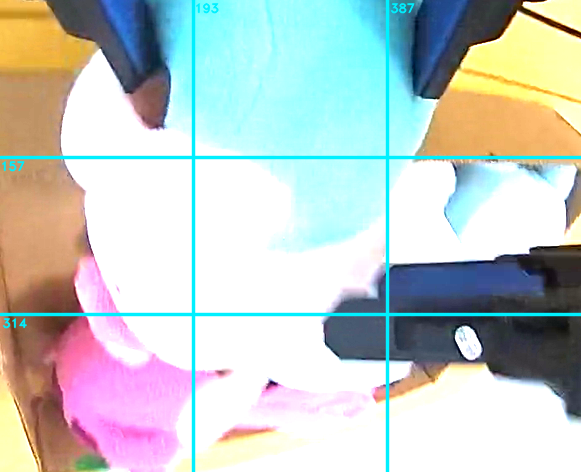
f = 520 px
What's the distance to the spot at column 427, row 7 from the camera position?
4.0 in

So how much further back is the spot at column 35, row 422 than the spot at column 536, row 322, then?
12.3 in

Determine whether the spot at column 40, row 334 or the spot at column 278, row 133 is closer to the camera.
the spot at column 278, row 133

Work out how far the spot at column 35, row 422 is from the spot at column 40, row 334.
4.3 in

